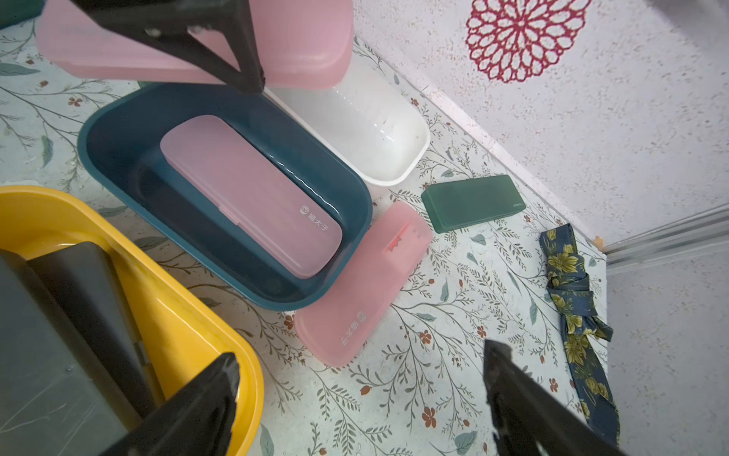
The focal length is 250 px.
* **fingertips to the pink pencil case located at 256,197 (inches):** 9.2
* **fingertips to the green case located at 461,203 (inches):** 13.9
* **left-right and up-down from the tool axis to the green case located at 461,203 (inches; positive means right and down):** (6.1, 2.6)
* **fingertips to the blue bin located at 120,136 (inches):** 11.7
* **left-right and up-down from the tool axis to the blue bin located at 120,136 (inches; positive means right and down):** (-9.0, -1.9)
